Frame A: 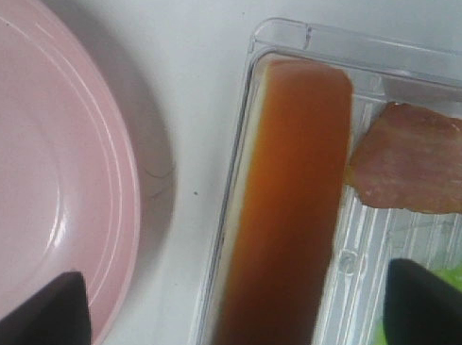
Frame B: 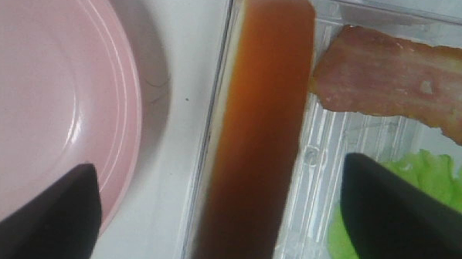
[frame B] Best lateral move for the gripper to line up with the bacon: right.
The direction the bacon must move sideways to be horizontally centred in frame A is left.
